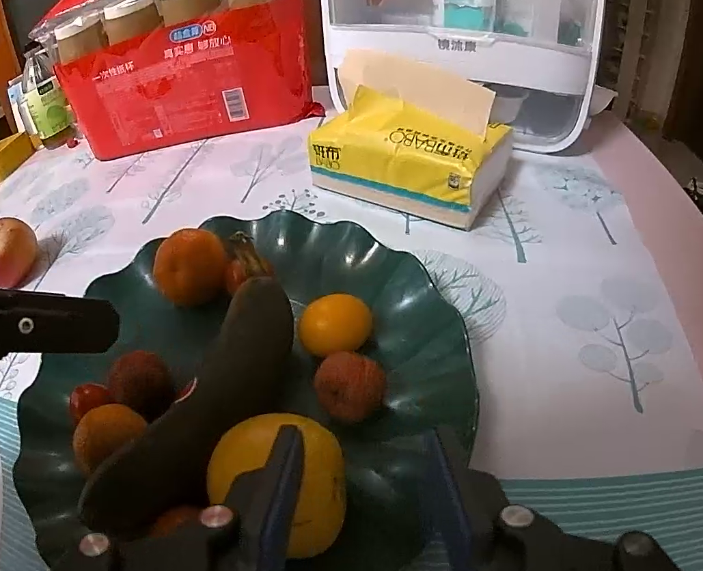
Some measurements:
Depth estimate for the surface at (645, 516), please. Answer in centimeters. A rough figure will do. Format: JSON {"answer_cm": 13}
Which has more distance from the camera: the surface at (145, 179) or the surface at (546, 326)? Format: JSON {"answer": "surface at (145, 179)"}
Kindly provide the distance between the surface at (38, 301) and the surface at (518, 236). Answer in centimeters. A rough figure will do. Format: JSON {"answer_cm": 28}
I need to know which of the surface at (193, 143) and the surface at (332, 190) is farther from the camera. Format: JSON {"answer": "surface at (193, 143)"}
how far apart the surface at (332, 190) and the surface at (546, 326)
Answer in centimeters. A rough figure will do. Format: JSON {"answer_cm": 19}
How much more distant than the surface at (38, 301) is the surface at (518, 236) (centimeters)? A rough figure will do. Format: JSON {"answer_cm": 17}
